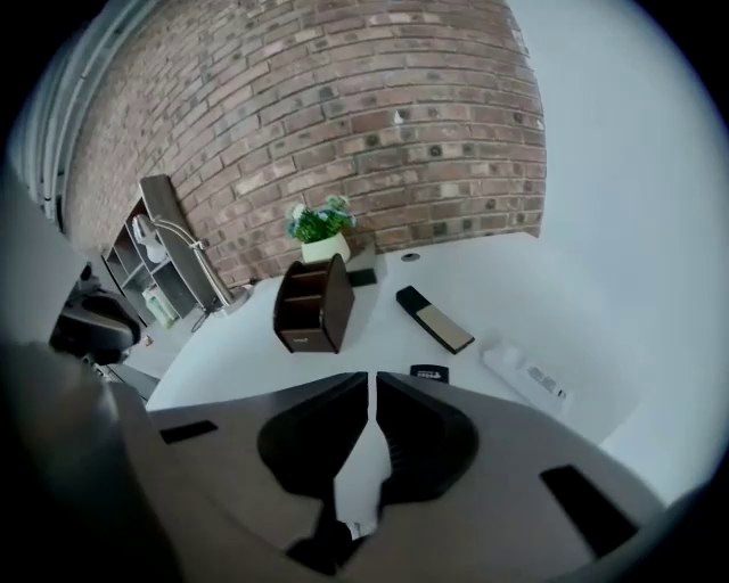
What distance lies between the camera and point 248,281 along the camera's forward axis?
2.116 ft

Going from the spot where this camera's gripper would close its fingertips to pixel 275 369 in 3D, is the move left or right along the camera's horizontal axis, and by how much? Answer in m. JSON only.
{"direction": "left", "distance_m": 0.166}

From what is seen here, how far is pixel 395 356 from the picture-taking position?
0.256 m

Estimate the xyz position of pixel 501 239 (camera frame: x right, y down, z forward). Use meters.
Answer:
(0.458, -0.174, 0.497)

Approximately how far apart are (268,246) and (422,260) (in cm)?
53.0

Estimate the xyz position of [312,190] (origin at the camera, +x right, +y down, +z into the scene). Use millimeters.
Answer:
(-169, -300, 466)

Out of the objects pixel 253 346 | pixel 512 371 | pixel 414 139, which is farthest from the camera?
pixel 414 139

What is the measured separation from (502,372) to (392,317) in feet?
0.677

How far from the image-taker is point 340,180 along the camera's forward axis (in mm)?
452

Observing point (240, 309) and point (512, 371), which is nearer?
point (512, 371)

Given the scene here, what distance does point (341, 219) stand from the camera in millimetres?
398

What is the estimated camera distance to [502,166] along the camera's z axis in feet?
1.303

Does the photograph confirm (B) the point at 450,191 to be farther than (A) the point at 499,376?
Yes

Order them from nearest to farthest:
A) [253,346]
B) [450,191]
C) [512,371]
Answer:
1. [512,371]
2. [253,346]
3. [450,191]

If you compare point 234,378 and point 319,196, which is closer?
point 234,378

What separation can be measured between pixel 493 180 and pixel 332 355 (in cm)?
67.3

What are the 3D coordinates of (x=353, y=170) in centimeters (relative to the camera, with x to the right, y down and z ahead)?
(-4.3, -34.4, 43.6)

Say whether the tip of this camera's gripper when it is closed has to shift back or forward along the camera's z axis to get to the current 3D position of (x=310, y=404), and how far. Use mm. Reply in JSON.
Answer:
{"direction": "back", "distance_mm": 48}

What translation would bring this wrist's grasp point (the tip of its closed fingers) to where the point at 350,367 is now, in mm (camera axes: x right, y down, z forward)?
(-22, 68, 150)

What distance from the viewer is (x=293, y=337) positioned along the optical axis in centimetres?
27.5

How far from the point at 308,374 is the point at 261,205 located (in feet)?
1.763

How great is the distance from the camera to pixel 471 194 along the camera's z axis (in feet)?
1.509

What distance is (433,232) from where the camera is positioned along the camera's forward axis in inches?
21.24

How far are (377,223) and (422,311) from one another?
345 millimetres

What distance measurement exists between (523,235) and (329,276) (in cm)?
69.6

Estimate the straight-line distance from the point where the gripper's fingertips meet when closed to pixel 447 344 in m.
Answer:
0.182

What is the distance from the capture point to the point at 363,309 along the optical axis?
36.7cm
